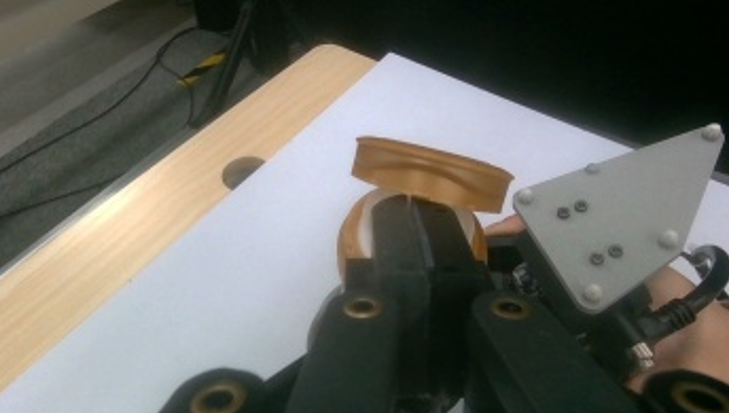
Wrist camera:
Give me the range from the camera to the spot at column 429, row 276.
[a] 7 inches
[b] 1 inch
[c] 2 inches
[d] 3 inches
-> [d]
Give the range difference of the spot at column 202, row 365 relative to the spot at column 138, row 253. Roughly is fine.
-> -3 inches.
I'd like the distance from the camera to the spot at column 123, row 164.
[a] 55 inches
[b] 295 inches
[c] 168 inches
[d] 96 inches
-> [a]
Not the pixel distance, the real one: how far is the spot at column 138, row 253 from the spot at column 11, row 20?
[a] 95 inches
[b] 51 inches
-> [b]
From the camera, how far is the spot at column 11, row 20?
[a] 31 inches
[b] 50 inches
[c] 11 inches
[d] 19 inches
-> [b]
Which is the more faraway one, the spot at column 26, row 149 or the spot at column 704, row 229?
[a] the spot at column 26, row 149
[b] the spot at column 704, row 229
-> [a]
